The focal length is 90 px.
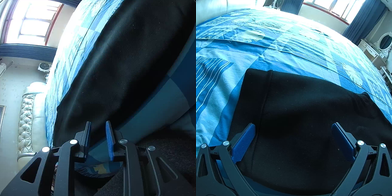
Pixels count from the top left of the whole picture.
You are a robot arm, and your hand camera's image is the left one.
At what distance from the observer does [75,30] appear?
16.79 inches

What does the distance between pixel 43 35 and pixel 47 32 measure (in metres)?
0.185

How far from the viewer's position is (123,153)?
6.4 cm

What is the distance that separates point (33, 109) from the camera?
136.3cm

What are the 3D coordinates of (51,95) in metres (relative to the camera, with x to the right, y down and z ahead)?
(-0.515, -0.032, 0.932)

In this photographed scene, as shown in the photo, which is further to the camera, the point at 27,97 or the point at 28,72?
the point at 28,72

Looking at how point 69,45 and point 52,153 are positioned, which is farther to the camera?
point 69,45

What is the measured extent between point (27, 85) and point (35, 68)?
3.127ft

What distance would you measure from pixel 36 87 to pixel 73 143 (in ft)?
6.986

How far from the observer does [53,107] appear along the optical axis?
71.0 centimetres

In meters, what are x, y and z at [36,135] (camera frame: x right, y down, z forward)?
(-0.920, 0.552, 1.072)

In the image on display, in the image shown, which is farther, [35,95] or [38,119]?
[35,95]

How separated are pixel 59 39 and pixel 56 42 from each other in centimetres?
12.9

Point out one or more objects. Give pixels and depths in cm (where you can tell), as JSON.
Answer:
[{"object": "pants", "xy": [120, 68]}, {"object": "cream tufted headboard", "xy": [28, 114], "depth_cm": 127.5}]

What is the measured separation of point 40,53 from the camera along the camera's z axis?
230.5 centimetres

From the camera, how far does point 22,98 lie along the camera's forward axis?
1.478 meters

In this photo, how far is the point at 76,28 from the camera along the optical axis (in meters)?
0.439

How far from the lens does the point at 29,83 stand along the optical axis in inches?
78.07
